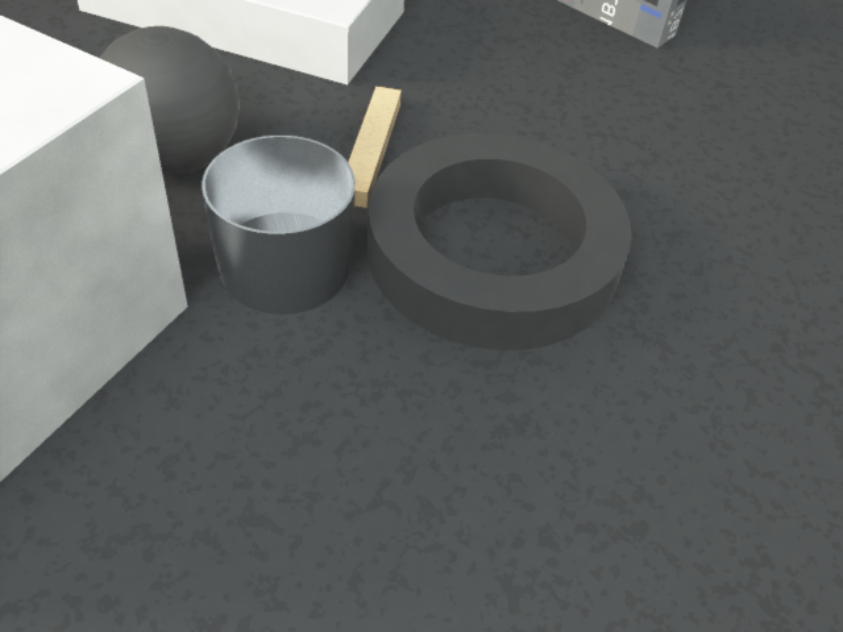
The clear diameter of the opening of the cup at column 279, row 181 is 58 millimeters.
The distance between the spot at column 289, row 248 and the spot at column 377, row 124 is 132 millimeters.
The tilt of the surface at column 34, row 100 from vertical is 90 degrees.
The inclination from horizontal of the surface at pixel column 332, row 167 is 89 degrees.
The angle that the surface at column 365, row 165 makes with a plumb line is 90 degrees.
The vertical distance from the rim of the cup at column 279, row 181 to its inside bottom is 41 millimeters.
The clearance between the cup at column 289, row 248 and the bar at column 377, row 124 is 20 millimeters.
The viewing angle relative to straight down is 42 degrees.
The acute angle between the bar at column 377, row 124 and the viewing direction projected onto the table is 5 degrees.
